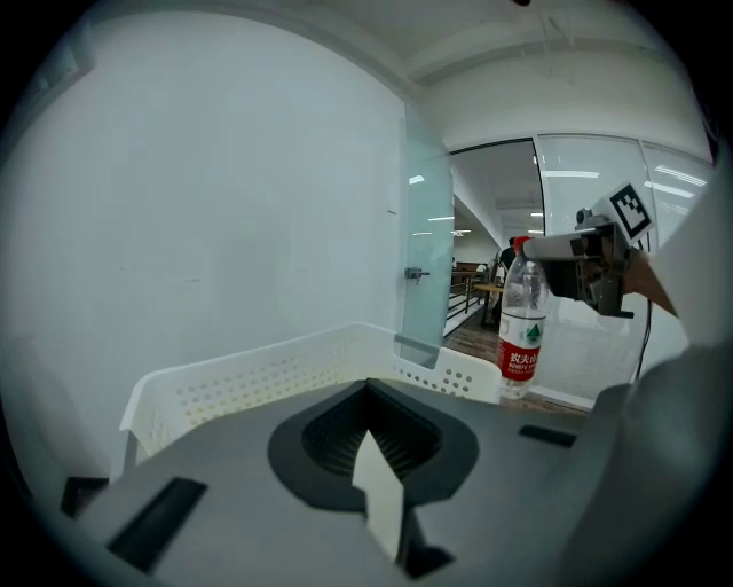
Distance of the bottle near 522,334 relative to the basket near 285,364?
0.328 m
What is the depth value of the basket near 285,364?
0.241 m
what depth is point 487,354 at
2.130 m
